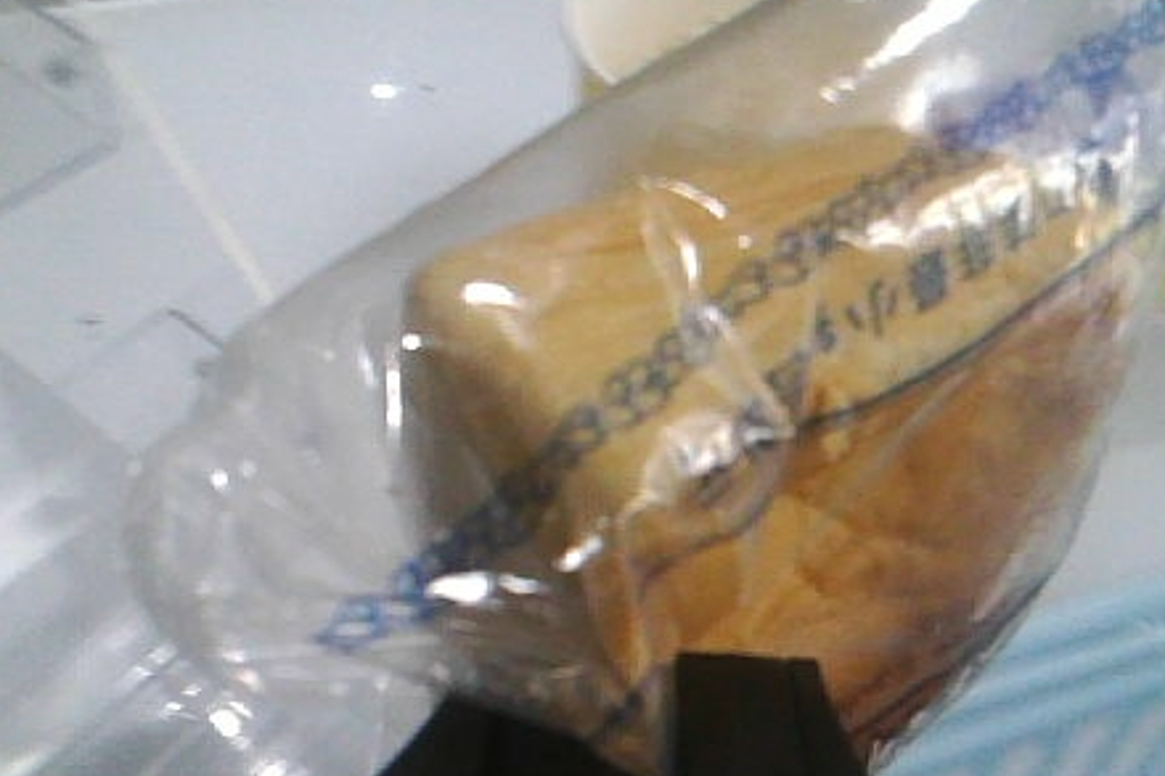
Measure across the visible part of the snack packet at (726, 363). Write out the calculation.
True size ≈ 8.2 cm
Edges: (572, 118), (939, 700)
Size in the image = sqrt((939 - 572)^2 + (700 - 118)^2) = 688 px
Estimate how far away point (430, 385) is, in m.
0.125
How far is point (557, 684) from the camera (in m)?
0.107
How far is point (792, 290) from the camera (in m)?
0.134
